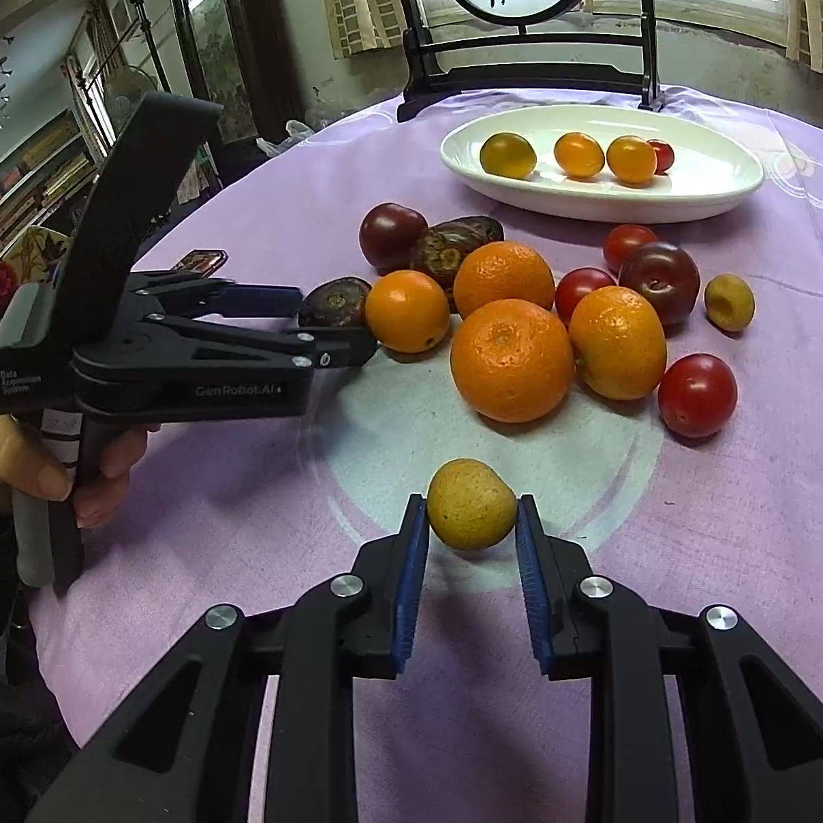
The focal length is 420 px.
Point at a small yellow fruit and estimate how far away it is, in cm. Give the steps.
Pixel: (471, 507)
Edge pixels: (435, 473), (501, 540)
Size in pixels = sqrt((501 - 435)**2 + (540 - 473)**2) = 94 px
Physical size ~ 2.7 cm
Distance = focal length * physical size / size in pixels = 420 * 2.7 / 94 = 12.1 cm
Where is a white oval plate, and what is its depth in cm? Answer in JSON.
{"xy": [714, 172], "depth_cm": 26.5}
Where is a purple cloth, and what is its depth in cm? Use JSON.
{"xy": [763, 520], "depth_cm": 11.7}
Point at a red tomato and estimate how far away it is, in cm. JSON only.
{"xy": [699, 394], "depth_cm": 12.9}
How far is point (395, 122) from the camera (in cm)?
51.7
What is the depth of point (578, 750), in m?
0.086
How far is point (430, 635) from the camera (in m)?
0.116
